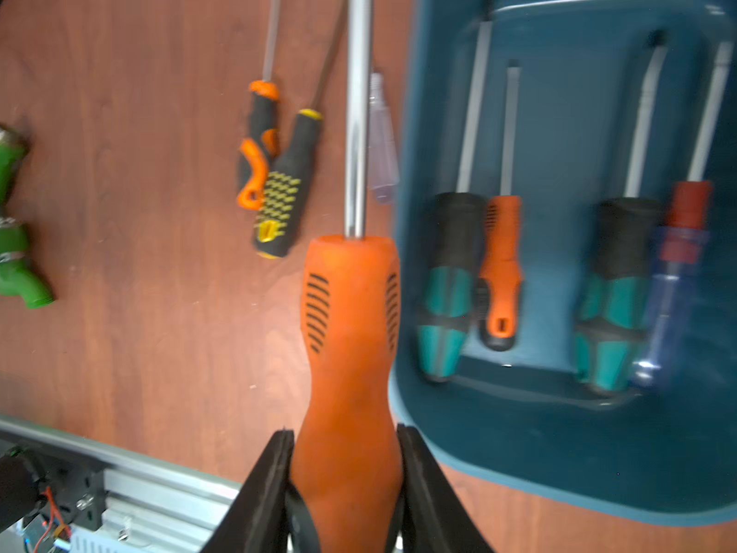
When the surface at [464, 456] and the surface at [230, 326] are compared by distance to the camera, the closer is the surface at [464, 456].
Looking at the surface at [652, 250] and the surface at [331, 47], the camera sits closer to the surface at [652, 250].
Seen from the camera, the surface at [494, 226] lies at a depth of 0.187 meters.
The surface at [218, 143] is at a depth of 0.235 meters.
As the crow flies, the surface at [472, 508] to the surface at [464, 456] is 0.101 meters.
